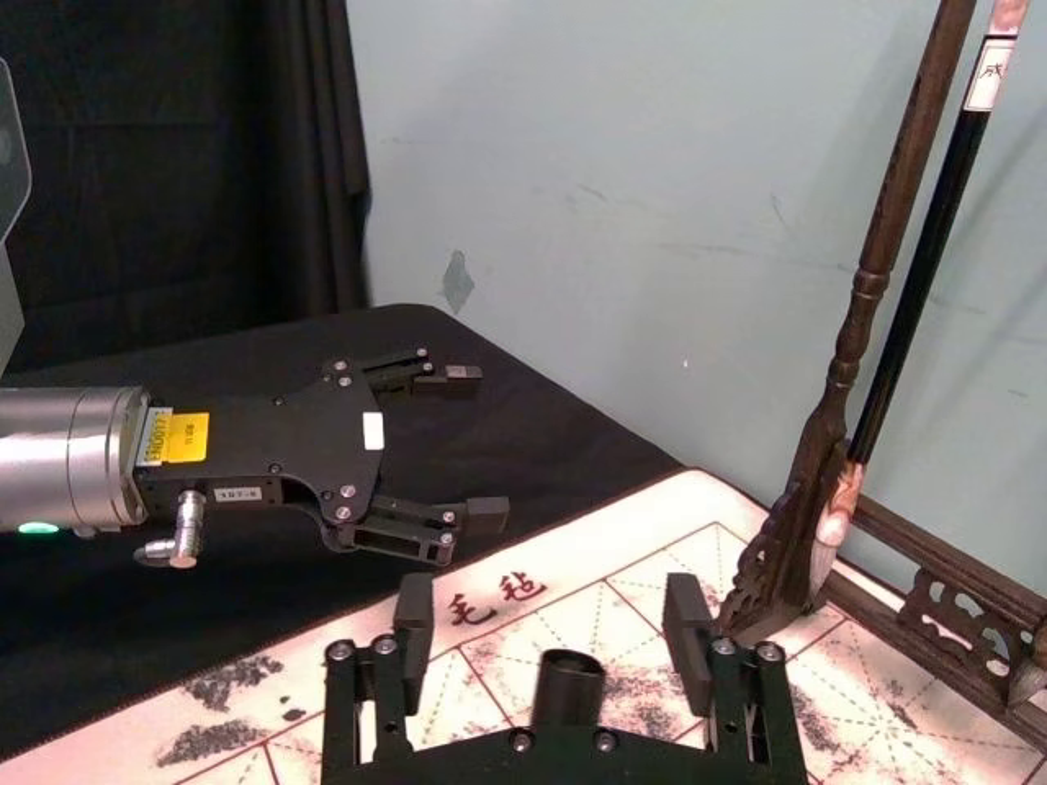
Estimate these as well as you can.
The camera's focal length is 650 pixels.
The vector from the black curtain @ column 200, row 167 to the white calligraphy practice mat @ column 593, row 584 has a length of 0.75 meters.
